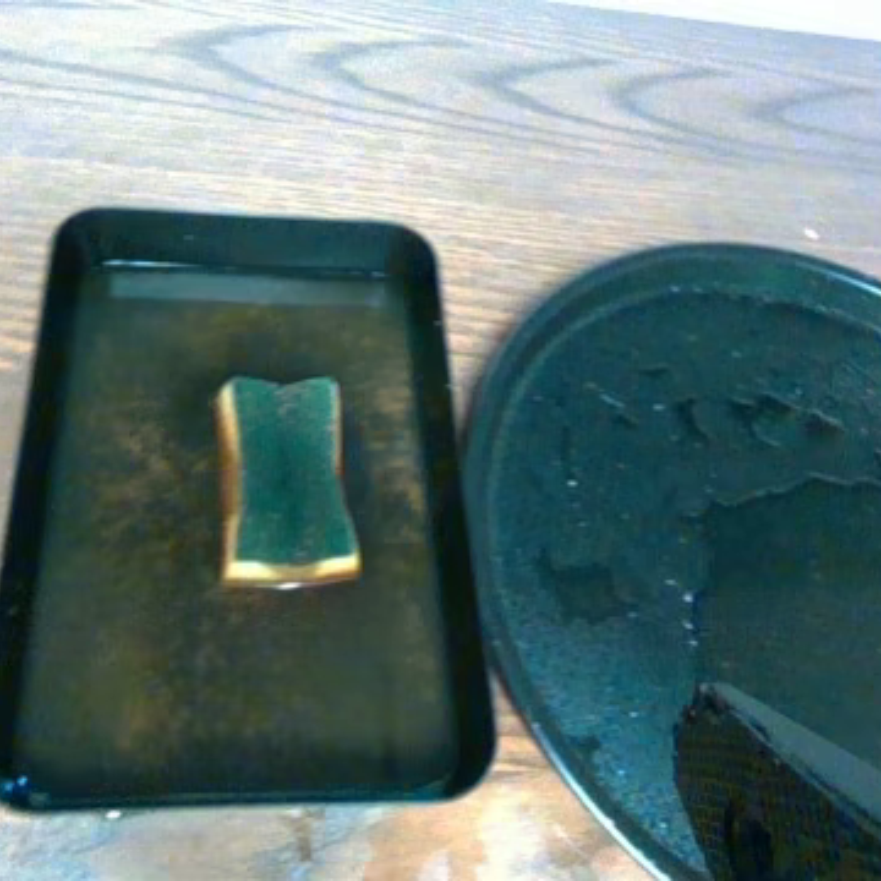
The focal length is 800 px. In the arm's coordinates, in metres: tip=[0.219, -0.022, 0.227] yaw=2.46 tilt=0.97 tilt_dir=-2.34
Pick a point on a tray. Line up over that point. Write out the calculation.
Tray: pixel (187, 693)
Where the gripper would land: (245, 832)
Gap right in the image ≈ -0.027 m
Gap up in the image ≈ 0.050 m
Image right, in the arm's axes = (cos(yaw), sin(yaw)) = (cos(2.46), sin(2.46)) = (-0.777, 0.630)
Image up, in the arm's axes = (-sin(yaw), cos(yaw)) = (-0.630, -0.777)
Move = gap right · image right + gap up · image up = -0.027 · (-0.777, 0.630) + 0.050 · (-0.630, -0.777) = (-0.011, -0.056) m
New position = tip + move = (0.219, -0.022) + (-0.011, -0.056) = (0.208, -0.078) m
Distance to move = √((-0.011)² + (-0.056)²) = 0.057 m
Lined up before the move (within 0.02 m)? 0.057 ≥ 0.02, so no
